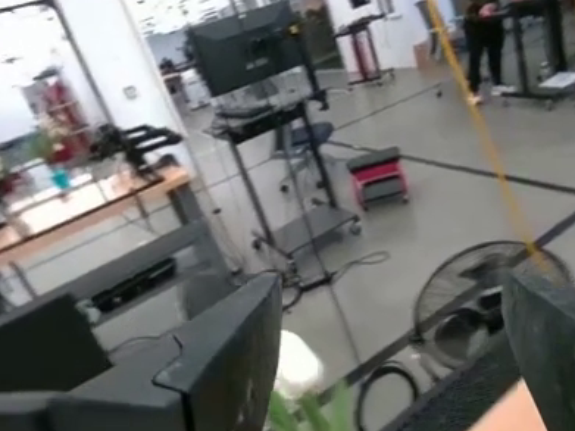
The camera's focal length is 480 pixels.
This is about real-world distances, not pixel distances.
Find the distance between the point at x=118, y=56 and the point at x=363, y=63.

About 3.273 m.

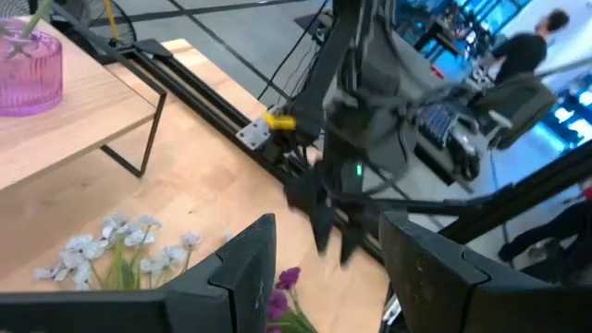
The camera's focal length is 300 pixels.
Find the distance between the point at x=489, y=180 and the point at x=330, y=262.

About 3.518 m.

